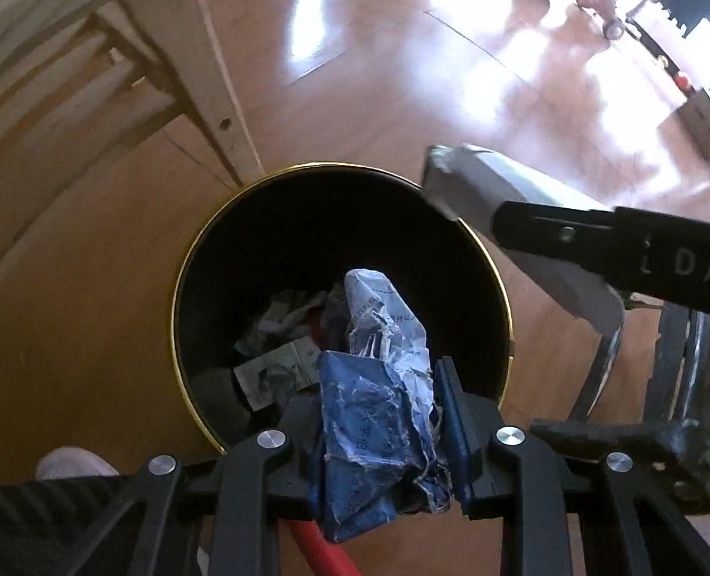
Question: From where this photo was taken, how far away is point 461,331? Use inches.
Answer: Estimated at 12.5 inches.

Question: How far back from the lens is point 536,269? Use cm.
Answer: 12.3 centimetres.

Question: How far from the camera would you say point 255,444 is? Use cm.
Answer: I'd say 7.7 centimetres.

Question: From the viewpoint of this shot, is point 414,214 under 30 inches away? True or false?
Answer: True

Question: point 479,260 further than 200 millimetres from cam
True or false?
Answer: True

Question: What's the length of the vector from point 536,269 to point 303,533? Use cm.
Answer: I get 37.0 centimetres.

